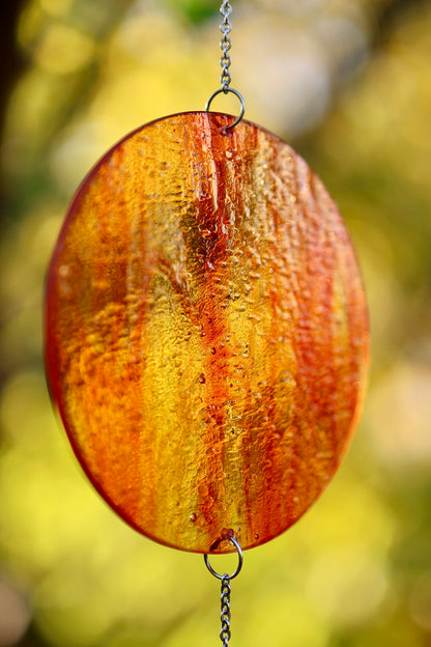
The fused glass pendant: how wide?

In reality, the fused glass pendant is 7.3 cm wide.

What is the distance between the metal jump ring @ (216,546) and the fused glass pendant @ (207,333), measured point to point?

A straight line from the metal jump ring @ (216,546) to the fused glass pendant @ (207,333) would be 4.9 cm long.

